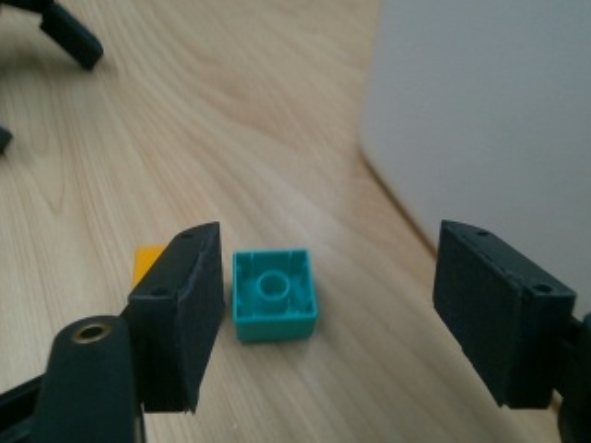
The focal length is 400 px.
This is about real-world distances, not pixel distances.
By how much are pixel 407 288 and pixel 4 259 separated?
0.19 metres

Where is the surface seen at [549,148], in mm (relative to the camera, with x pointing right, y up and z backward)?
(75, 22, -118)

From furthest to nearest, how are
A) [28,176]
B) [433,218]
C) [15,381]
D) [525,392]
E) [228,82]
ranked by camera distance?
1. [228,82]
2. [28,176]
3. [433,218]
4. [15,381]
5. [525,392]

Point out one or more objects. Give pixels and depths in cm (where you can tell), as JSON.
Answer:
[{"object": "table", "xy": [71, 213], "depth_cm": 20.3}, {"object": "orange block", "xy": [146, 261]}, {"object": "teal block", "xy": [274, 296], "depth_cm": 16.6}]

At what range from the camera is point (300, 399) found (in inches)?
6.08

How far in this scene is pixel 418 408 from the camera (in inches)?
6.11

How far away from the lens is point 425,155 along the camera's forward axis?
0.573 ft

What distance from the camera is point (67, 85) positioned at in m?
0.27

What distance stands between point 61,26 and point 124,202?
0.14 m

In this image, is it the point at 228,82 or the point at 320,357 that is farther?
the point at 228,82

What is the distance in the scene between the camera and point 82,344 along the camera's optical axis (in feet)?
0.20

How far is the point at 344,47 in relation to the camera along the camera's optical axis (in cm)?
32.9

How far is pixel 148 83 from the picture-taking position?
279mm

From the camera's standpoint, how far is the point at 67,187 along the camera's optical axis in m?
0.21

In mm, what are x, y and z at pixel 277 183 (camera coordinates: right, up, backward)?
(-10, 21, -226)

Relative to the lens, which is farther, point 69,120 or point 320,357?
point 69,120

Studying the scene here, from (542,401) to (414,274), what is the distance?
0.12 metres

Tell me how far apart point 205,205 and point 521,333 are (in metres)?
0.17
